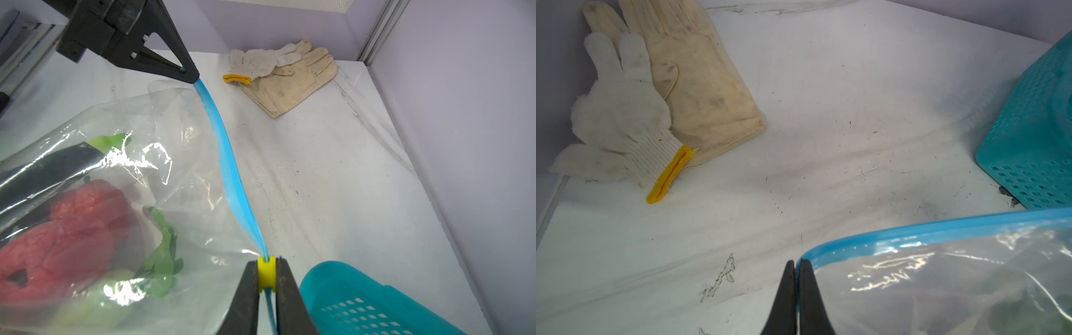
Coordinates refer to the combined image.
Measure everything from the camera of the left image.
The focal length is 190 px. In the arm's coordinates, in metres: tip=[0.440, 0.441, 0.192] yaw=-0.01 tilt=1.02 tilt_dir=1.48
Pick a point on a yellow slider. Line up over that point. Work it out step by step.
Yellow slider: pixel (267, 275)
Where the gripper would land: (262, 269)
Gap right in the picture ≈ 0.001 m
Gap up in the picture ≈ -0.003 m
Picture right, in the arm's axes = (cos(yaw), sin(yaw)) = (cos(-0.01), sin(-0.01)) = (1.000, -0.010)
Picture up, in the arm's axes = (-sin(yaw), cos(yaw)) = (0.010, 1.000)
Move = gap right * picture right + gap up * picture up = 0.001 * (1.000, -0.010) + (-0.003) * (0.010, 1.000) = (0.001, -0.003) m
New position = tip + move = (0.440, 0.441) + (0.001, -0.003) = (0.441, 0.438) m
Distance to move = sqrt(0.001^2 + (-0.003)^2) = 0.003 m
Lined up before moving (within 0.02 m)? 0.003 < 0.02, so yes
